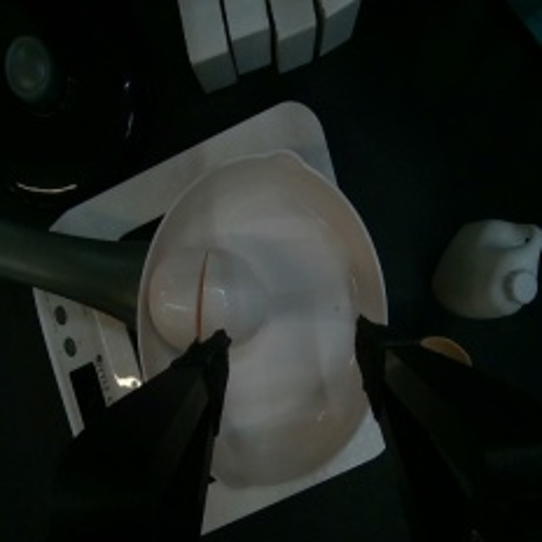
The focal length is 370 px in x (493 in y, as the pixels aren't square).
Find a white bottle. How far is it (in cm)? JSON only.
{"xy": [496, 265], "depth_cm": 17.7}
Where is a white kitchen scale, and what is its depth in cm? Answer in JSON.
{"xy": [286, 129], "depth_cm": 21.0}
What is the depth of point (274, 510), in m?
0.228
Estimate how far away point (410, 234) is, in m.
0.227
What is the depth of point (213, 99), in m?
0.225
